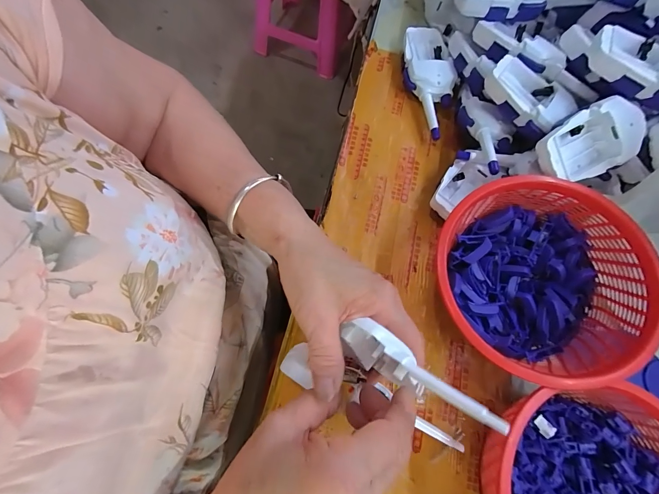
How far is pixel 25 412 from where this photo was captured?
5.74 inches

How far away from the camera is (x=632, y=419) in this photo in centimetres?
29.0

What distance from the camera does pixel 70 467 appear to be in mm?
155

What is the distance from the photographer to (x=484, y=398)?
0.33 m

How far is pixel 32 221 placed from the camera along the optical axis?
0.485 ft

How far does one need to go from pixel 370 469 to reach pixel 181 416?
0.14 meters

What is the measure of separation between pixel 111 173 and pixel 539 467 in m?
0.40

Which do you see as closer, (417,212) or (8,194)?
(8,194)

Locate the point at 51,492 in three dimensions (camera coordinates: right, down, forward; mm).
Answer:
(-126, 111, 148)

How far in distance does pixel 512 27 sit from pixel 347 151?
0.836 ft

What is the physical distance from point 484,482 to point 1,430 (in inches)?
12.53

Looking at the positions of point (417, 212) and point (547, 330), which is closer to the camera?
point (547, 330)

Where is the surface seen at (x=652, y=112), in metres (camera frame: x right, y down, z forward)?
(0.332, -0.139, 0.340)

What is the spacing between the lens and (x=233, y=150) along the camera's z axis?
11.29 inches

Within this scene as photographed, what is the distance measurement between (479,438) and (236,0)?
1.52 m

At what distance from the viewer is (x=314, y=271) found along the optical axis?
0.22 metres

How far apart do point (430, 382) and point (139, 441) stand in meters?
0.18

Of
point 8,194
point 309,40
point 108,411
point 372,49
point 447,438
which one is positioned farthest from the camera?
point 309,40

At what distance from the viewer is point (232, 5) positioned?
124.1cm

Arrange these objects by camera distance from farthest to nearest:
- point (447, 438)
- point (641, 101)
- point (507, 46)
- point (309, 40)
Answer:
1. point (309, 40)
2. point (507, 46)
3. point (641, 101)
4. point (447, 438)

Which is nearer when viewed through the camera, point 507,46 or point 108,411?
point 108,411

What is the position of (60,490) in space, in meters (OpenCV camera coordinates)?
(-0.125, 0.113, 0.151)

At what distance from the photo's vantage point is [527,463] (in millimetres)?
284
